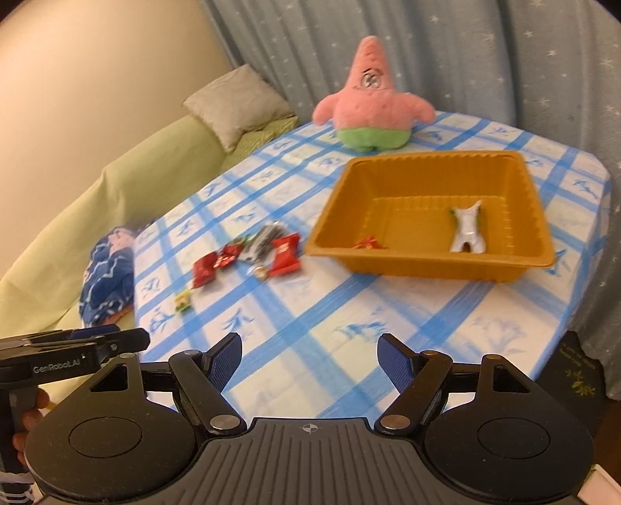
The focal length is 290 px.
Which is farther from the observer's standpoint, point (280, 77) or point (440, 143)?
point (280, 77)

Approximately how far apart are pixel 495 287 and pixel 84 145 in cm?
190.7

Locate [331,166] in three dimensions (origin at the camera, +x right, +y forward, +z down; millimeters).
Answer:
(46, 578, -213)

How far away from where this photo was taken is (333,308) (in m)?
0.34

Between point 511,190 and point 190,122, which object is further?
point 190,122

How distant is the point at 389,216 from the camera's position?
0.41m

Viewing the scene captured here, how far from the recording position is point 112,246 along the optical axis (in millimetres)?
1121

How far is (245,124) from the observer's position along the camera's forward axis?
1269 mm

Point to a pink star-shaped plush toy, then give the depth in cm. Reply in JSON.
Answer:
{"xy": [371, 105], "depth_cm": 47.6}

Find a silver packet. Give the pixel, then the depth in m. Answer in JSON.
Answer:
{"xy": [263, 243], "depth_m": 0.440}

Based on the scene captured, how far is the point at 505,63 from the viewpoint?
40.9 centimetres

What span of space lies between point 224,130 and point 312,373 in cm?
131.3

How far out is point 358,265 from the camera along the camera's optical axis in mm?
341

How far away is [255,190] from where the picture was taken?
625 mm

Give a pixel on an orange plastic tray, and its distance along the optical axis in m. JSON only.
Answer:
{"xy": [338, 210], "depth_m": 0.380}

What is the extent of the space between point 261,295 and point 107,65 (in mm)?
1747

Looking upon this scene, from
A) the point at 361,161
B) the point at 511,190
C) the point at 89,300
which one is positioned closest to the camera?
the point at 511,190

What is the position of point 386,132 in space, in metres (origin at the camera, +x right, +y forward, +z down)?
(0.149, 0.506, -0.265)

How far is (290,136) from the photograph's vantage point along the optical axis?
79.8 cm

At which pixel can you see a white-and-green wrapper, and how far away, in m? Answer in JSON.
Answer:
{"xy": [468, 231], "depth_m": 0.310}

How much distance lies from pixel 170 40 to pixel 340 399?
192.3 cm

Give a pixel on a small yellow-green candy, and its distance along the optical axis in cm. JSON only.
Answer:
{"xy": [183, 302], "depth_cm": 42.5}
